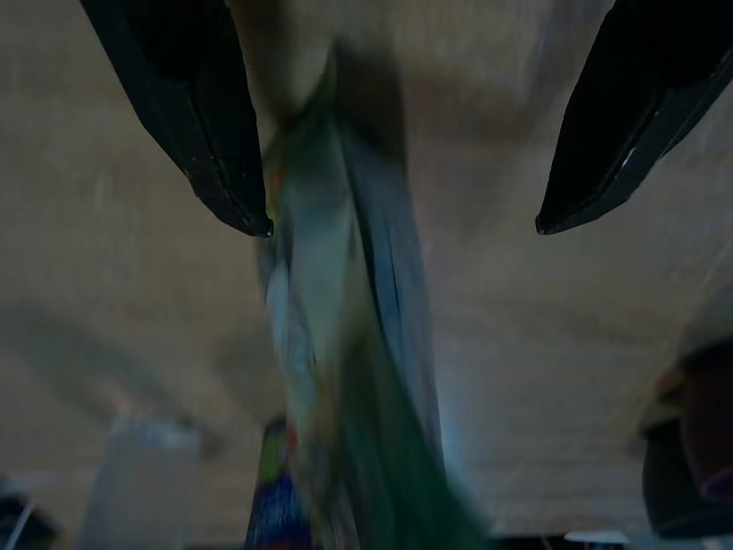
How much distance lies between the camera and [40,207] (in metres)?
0.159

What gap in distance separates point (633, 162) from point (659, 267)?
151mm

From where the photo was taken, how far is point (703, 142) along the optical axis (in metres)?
0.152

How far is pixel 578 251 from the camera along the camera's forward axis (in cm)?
19.2

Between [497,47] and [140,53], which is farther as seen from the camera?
[497,47]

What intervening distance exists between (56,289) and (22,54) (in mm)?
108

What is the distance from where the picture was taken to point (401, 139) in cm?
14.6

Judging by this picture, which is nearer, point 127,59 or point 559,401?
point 127,59

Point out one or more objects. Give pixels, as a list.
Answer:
- blurred pouch [345,379]

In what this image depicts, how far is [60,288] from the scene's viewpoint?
0.636 feet

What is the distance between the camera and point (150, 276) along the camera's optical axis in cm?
19.1

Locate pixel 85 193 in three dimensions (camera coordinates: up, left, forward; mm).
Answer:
(31, 97, 155)

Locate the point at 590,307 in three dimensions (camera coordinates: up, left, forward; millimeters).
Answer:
(-12, -109, 220)

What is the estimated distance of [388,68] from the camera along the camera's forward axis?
0.430 ft

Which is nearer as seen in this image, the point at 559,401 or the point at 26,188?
the point at 26,188

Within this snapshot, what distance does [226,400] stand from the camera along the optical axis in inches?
10.83

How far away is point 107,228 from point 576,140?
0.522ft

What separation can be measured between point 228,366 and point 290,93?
0.531 ft
